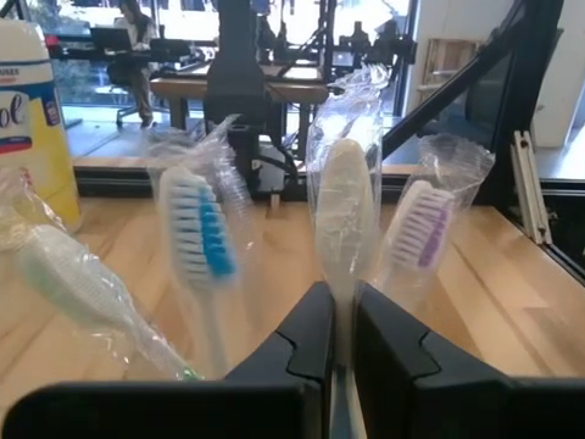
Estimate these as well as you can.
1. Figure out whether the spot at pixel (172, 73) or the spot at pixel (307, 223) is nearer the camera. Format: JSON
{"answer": "spot at pixel (307, 223)"}
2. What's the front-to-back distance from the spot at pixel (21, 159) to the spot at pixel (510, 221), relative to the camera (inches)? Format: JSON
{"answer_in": 5.1}
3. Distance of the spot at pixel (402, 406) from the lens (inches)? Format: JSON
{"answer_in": 2.4}
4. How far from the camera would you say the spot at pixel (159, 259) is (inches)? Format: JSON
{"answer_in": 16.1}
